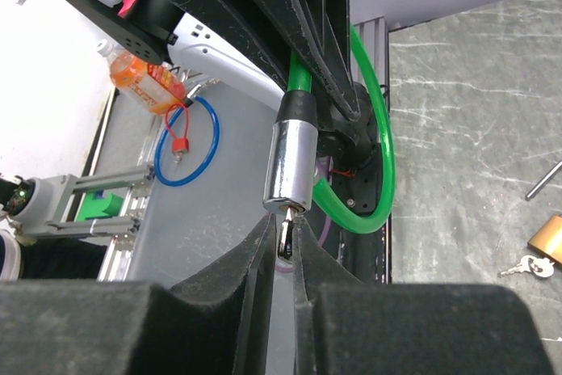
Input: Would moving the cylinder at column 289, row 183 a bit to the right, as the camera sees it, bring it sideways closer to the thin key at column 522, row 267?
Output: yes
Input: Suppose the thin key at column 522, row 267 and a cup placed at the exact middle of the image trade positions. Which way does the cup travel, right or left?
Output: right
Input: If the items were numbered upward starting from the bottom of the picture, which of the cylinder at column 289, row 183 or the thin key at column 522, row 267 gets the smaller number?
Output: the thin key
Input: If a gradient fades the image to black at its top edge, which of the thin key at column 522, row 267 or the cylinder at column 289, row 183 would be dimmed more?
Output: the cylinder
